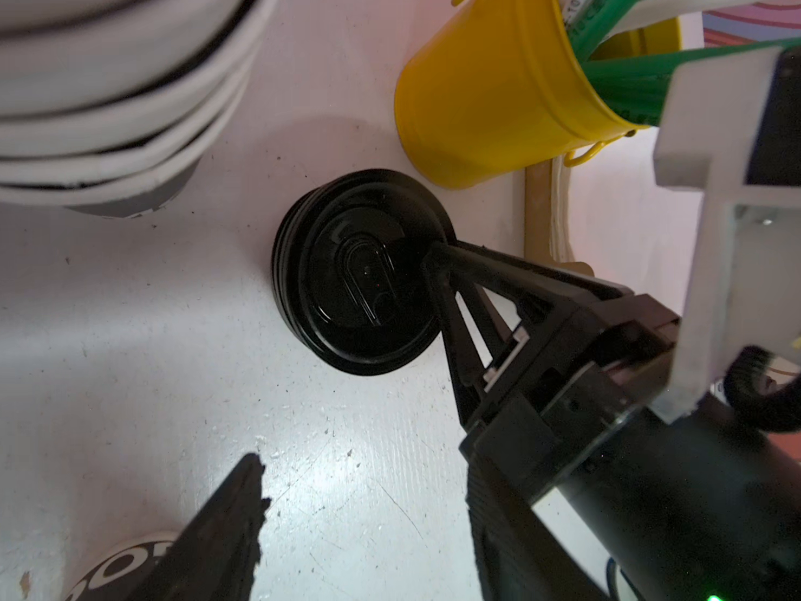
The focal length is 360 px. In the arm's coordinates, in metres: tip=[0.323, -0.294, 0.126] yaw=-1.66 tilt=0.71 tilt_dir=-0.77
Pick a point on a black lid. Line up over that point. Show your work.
Black lid: pixel (359, 229)
Spot straight below the gripper: (262, 385)
Offset right in the picture ≈ 0.037 m
Offset up in the picture ≈ 0.075 m
Picture right, in the arm's axes = (cos(yaw), sin(yaw)) = (cos(-1.66), sin(-1.66)) = (-0.089, -0.996)
Picture up, in the arm's axes = (-sin(yaw), cos(yaw)) = (0.996, -0.089)
Move = offset right × picture right + offset up × picture up = 0.037 × (-0.089, -0.996) + 0.075 × (0.996, -0.089) = (0.071, -0.044) m
Goal = tip + move = (0.323, -0.294) + (0.071, -0.044) = (0.394, -0.338) m
Length of the move = √(0.071² + (-0.044)²) = 0.084 m
Lined up before the move (within 0.02 m)? 0.084 ≥ 0.02, so no
